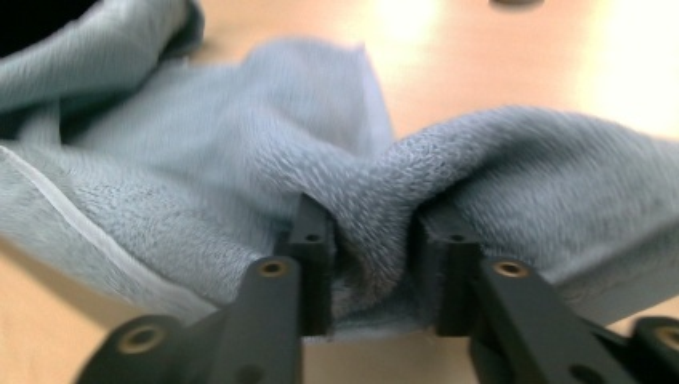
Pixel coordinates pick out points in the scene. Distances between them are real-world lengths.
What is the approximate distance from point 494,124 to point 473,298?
0.045 metres

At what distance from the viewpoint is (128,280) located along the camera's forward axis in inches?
4.55

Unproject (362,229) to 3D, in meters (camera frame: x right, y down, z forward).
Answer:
(0.006, 0.009, 0.090)

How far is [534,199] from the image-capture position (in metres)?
0.089

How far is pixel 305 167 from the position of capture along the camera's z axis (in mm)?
100

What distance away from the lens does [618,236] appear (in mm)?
86

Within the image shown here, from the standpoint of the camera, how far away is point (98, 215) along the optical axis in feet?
0.418

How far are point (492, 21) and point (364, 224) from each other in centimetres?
30.0

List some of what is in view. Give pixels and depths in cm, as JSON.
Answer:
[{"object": "towel", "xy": [447, 175], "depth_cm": 8.8}]

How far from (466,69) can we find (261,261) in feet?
0.847

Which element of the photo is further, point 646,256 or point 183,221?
point 183,221

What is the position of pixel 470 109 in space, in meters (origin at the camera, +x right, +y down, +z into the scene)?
(0.094, -0.059, 0.246)

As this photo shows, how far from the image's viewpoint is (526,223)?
89 millimetres

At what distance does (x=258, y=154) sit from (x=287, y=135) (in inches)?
0.48

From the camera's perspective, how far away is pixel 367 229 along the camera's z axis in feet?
0.296

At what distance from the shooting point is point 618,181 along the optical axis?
3.38 inches

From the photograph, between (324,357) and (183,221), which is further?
(324,357)

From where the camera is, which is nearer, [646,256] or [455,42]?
[646,256]
